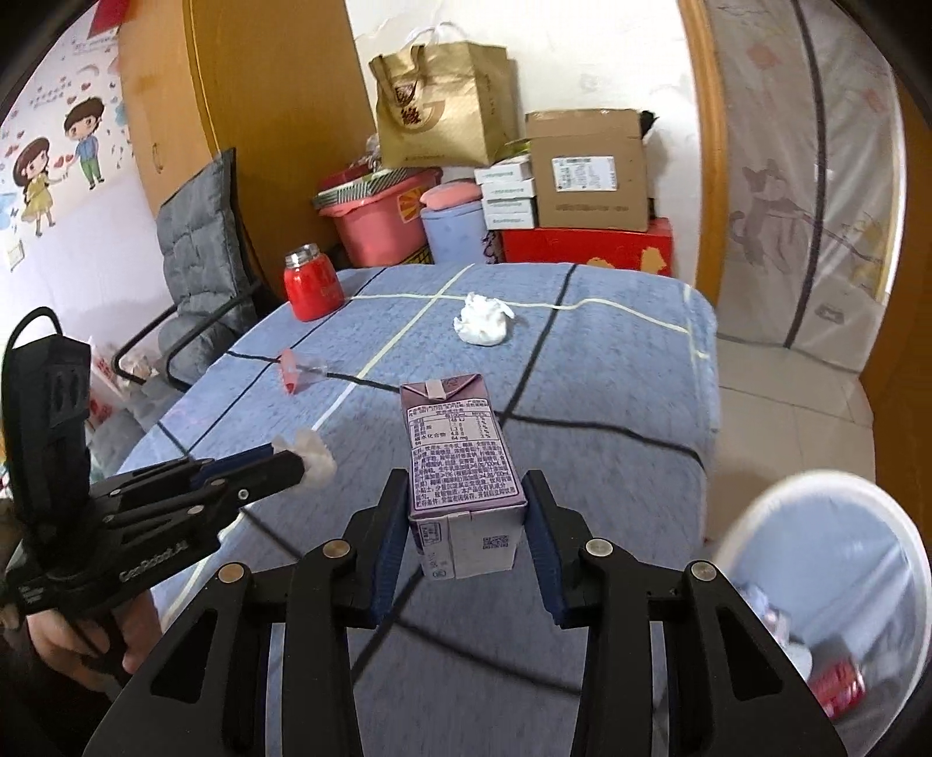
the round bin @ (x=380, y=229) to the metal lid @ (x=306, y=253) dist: 16.3 inches.
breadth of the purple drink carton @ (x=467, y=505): 1.3 inches.
